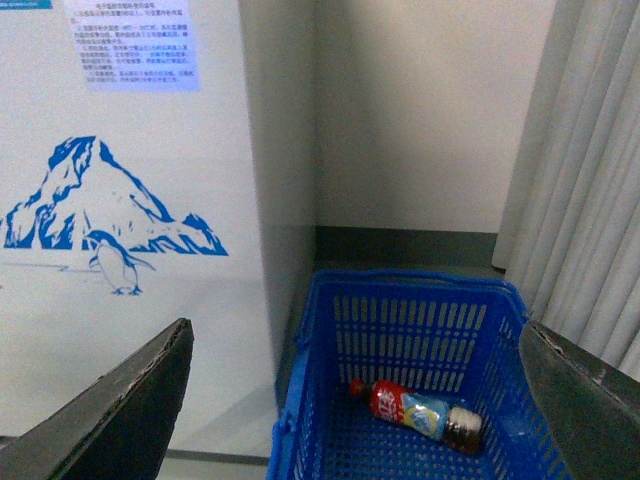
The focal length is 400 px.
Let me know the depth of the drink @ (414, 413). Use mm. About 642 millimetres.
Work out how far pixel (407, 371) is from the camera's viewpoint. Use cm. I'd estimate 72 centimetres.
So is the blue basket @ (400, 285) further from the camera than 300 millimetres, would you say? yes
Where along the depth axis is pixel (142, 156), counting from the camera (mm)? Pixel (142, 156) sits about 338 millimetres away.
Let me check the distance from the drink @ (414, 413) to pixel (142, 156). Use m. That's roughly 0.55 metres.
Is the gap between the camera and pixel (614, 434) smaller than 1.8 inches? no
